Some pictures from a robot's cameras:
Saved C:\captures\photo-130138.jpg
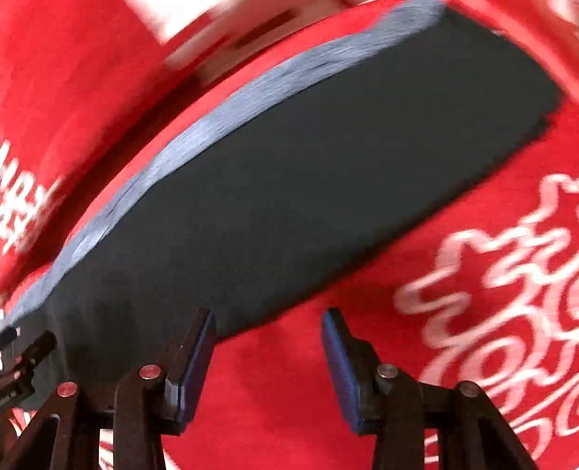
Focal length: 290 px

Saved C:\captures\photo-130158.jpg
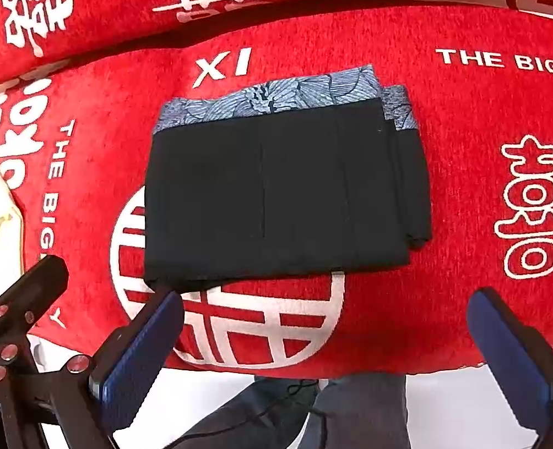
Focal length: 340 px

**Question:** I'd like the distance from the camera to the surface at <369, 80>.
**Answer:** 10.6 inches

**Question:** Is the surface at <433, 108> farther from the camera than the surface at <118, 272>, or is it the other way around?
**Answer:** The surface at <118, 272>

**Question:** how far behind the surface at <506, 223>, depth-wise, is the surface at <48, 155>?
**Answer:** 6.6 inches

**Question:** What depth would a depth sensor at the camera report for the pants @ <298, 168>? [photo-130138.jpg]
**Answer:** 7.4 inches

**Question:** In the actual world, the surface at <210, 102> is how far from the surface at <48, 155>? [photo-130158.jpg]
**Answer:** 13.3 inches

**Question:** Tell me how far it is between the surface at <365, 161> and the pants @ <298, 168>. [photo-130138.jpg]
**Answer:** 1.7 inches

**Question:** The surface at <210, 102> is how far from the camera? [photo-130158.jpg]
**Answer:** 12.7 inches

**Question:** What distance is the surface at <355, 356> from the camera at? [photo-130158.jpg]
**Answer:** 12.8 inches

